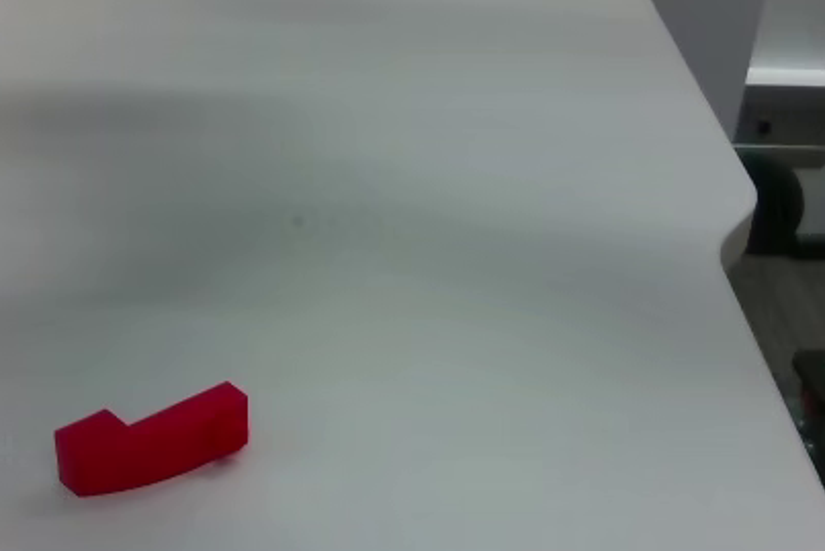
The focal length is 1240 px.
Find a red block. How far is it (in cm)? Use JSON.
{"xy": [105, 455], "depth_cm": 30.2}
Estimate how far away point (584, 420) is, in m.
0.330
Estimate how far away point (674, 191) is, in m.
0.444
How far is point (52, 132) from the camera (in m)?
0.494
